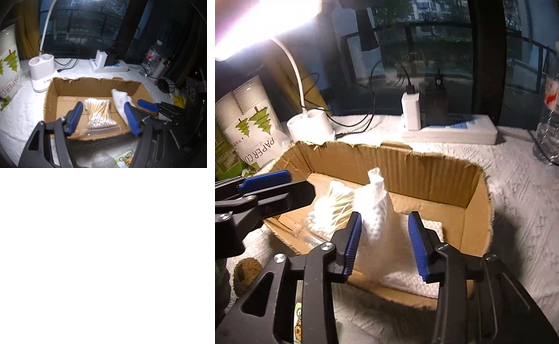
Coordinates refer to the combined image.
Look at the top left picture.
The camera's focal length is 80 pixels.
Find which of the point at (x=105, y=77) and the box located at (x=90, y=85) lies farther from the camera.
The point at (x=105, y=77).
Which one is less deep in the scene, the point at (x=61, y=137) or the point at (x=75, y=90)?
The point at (x=61, y=137).
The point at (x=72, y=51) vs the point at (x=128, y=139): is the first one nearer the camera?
No.
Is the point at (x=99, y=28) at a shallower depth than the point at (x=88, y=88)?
No.
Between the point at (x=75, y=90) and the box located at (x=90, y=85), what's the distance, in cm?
4.1 centimeters.
